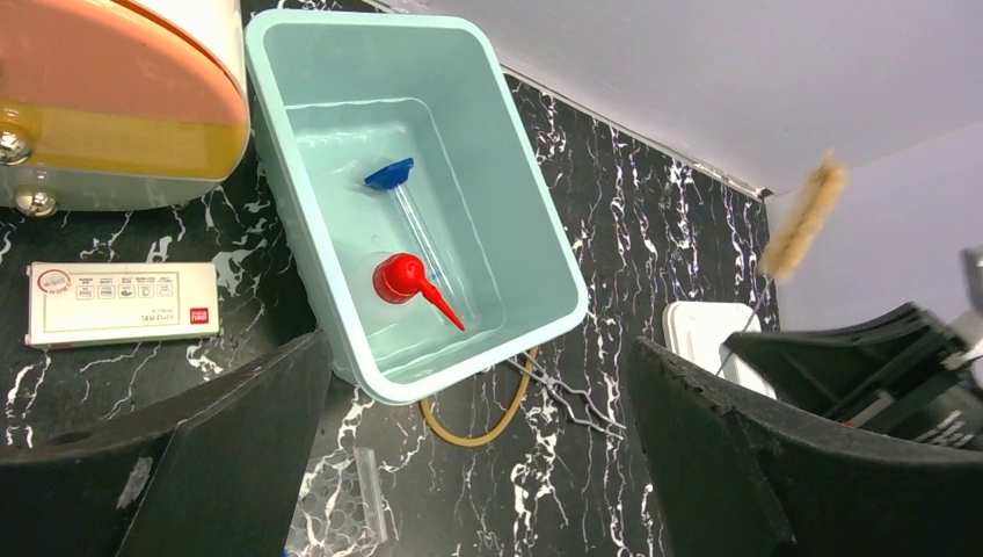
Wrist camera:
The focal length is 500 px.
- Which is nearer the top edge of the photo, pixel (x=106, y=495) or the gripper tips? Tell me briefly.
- The gripper tips are closer to the top edge than pixel (x=106, y=495).
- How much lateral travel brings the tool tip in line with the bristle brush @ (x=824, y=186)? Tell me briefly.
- About 24.4 centimetres right.
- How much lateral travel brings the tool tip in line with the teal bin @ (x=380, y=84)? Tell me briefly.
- About 9.4 centimetres left.
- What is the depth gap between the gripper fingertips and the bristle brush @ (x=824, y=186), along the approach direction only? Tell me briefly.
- 19.5 centimetres from the fingertips.
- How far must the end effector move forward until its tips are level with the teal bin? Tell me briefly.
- 36.6 centimetres in the pointing direction.
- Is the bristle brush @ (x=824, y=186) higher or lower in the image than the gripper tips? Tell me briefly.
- In the image, the bristle brush @ (x=824, y=186) appears higher than the gripper tips.
